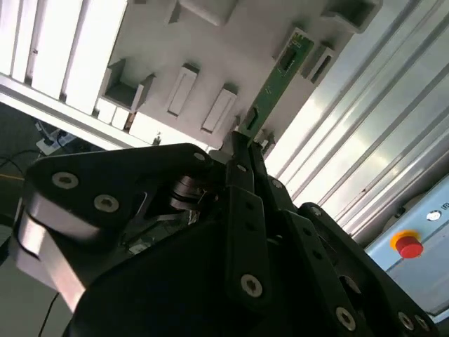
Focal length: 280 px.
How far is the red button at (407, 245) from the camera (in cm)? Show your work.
Actual size ~ 3.0 cm
Edge pixels: (400, 239), (418, 256)
Size in pixels = sqrt((418 - 400)**2 + (256 - 239)**2) = 25 px
Distance from the camera = focal length * actual size / size in pixels = 280 * 3.0 / 25 = 33.6 cm
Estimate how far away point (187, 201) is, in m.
0.111
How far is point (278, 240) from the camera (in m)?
0.097
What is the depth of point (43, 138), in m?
1.248
